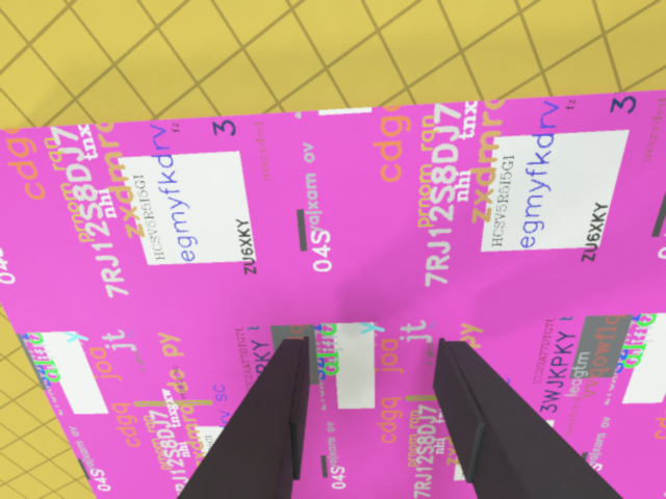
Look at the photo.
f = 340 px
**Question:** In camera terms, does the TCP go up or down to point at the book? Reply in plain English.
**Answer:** For the jaws to point directly at the book, the camera frame direction is up.

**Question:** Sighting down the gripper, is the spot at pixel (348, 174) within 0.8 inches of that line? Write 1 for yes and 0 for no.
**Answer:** 0

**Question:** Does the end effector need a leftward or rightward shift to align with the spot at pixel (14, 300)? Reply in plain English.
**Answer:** From the hand's current position, the spot at pixel (14, 300) is to the left.

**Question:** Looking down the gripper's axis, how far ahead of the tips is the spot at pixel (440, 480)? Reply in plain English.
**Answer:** Along the tool axis, the spot at pixel (440, 480) sits beyond the tool tip by 0.5 inches.

